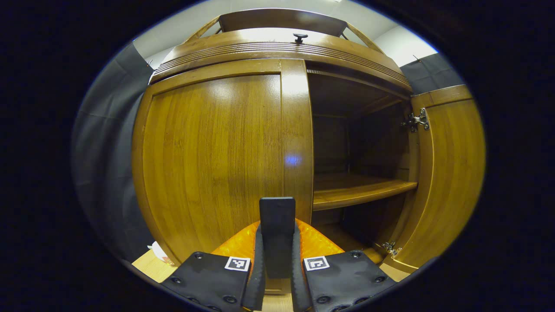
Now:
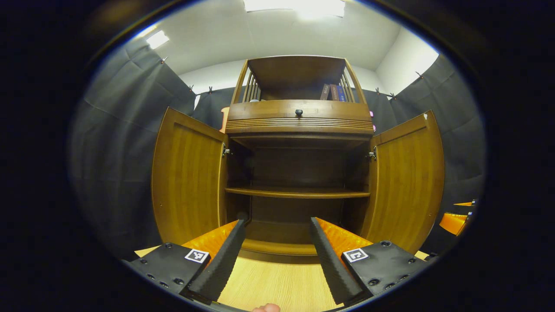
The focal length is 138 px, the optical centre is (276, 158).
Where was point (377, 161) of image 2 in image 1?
[429, 131]
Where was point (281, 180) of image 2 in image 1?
hidden
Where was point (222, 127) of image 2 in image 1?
hidden
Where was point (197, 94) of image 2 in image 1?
[154, 69]
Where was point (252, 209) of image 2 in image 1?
hidden
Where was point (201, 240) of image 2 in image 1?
on the gripper
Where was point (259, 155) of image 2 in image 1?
hidden
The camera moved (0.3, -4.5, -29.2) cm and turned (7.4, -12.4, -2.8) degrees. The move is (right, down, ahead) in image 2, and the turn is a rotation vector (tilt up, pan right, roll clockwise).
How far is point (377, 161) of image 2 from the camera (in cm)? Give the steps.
Match in image 1: (429, 131)
Lens distortion: too large to triangulate
Depth by eye ≈ 36.6 cm
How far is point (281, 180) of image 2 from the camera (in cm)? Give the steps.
Match in image 1: hidden, so can't triangulate
Depth by eye ≈ 78.7 cm
